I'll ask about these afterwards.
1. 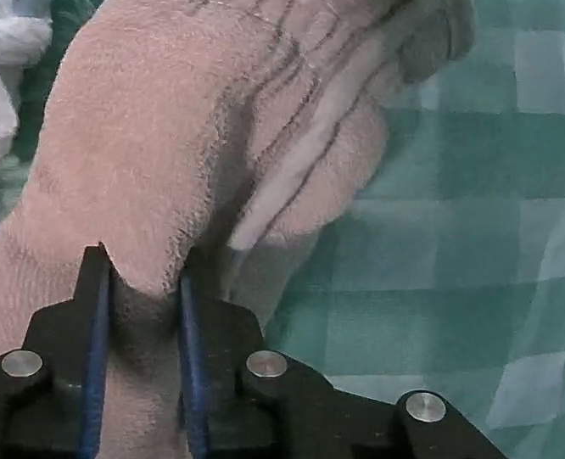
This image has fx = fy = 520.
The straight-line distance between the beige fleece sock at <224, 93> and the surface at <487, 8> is 12.2 cm.
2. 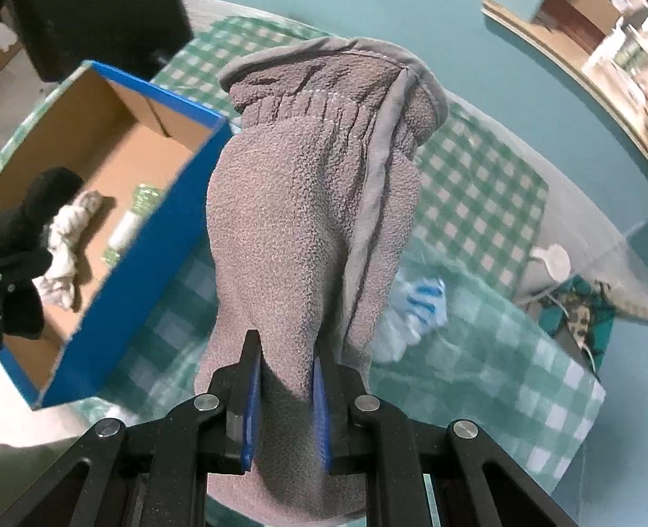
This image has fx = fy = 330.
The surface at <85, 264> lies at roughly 30.4 cm from the camera.
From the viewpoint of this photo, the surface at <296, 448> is 9.8 cm away.
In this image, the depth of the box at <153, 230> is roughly 22.3 cm.
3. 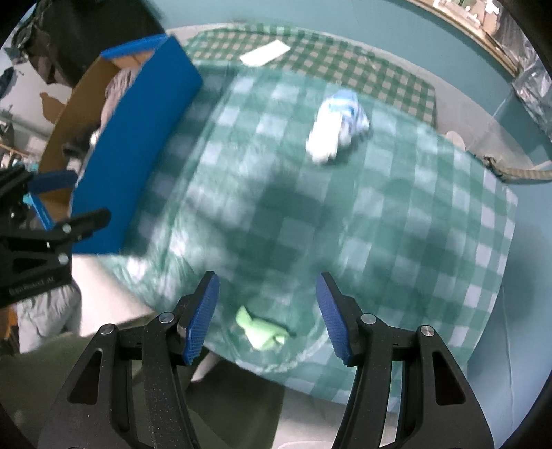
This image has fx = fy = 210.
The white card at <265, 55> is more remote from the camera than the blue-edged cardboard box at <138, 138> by 42.7 cm.
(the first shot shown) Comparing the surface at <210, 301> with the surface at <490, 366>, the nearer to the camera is the surface at <210, 301>.
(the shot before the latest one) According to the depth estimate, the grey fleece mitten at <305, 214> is 9.8 cm from the camera.
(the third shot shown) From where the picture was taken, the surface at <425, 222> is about 20.4 cm away.
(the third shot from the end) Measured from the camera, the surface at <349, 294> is 17.1 cm away.
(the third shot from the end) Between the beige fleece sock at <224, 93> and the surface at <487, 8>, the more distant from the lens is the surface at <487, 8>.
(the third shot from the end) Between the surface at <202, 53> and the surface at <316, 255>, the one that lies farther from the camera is the surface at <316, 255>.
